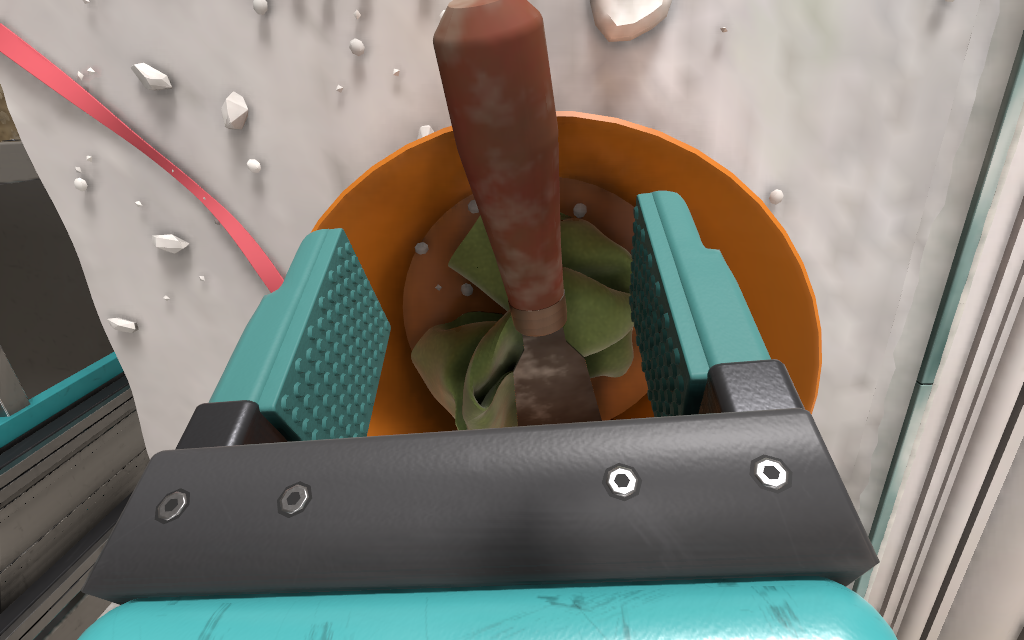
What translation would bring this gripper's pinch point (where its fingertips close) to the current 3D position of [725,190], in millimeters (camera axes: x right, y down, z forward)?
(71, -27, 25)

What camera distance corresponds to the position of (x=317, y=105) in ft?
0.73

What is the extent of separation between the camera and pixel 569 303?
206 millimetres

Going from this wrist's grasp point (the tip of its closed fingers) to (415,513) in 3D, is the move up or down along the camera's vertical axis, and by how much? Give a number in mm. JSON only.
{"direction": "down", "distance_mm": 38}

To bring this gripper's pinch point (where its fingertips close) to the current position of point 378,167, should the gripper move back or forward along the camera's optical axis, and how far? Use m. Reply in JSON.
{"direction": "forward", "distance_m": 0.023}

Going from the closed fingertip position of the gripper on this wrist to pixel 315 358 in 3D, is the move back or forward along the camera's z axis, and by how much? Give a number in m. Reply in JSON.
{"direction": "back", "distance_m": 0.030}

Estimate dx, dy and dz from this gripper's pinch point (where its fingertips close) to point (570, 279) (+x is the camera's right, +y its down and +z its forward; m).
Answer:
(0.028, -0.003, 0.075)

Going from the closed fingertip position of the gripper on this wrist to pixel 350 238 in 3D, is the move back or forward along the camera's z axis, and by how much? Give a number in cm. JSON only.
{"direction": "forward", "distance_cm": 5.2}

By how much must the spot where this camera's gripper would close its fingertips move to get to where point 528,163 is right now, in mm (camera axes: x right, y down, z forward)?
(8, -29, 3)

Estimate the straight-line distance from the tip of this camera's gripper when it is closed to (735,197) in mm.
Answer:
82

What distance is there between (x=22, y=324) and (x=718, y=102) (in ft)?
3.29

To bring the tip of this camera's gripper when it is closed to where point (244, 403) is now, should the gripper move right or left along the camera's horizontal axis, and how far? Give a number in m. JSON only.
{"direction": "left", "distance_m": 0.042}

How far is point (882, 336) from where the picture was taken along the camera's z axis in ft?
0.83

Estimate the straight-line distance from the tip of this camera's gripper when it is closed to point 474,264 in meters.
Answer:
0.10

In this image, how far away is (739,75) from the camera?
209mm

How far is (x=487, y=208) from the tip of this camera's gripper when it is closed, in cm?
2.6

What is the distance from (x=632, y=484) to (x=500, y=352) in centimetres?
15.1

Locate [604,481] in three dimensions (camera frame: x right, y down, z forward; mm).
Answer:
(12, 20, 61)

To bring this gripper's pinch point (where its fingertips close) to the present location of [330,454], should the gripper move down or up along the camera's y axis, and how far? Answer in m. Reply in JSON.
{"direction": "down", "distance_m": 0.033}
